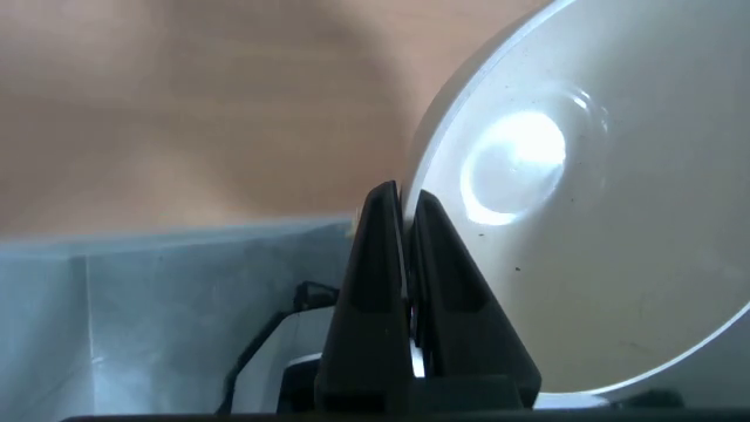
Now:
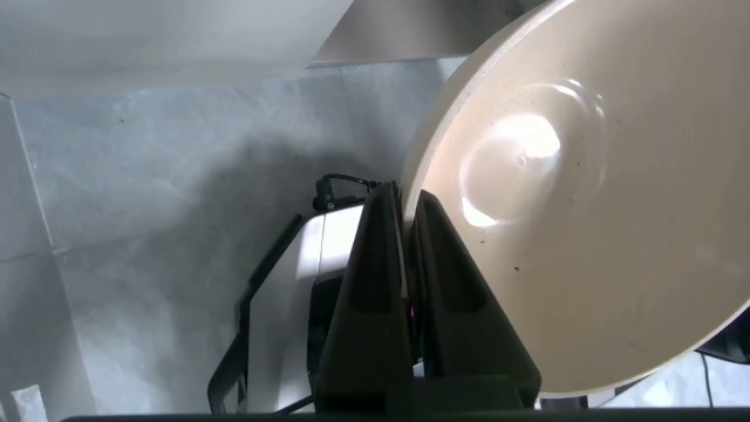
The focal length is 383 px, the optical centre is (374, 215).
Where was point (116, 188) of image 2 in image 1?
[147, 310]
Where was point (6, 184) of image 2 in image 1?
[74, 313]
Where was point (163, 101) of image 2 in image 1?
[192, 244]
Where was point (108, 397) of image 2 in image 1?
out of view
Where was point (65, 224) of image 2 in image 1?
[105, 337]
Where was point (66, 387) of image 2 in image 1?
out of view
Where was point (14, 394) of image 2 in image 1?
out of view
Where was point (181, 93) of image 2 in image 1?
[206, 238]
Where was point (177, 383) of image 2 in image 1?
out of view
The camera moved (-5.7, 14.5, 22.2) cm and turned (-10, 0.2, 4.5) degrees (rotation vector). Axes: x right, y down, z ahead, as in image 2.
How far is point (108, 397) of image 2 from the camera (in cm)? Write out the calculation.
Match in image 1: out of view, so can't triangulate
Depth by eye ≈ 64.5 cm
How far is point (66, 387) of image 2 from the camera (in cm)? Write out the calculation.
Match in image 1: out of view, so can't triangulate
Depth by eye ≈ 55.5 cm
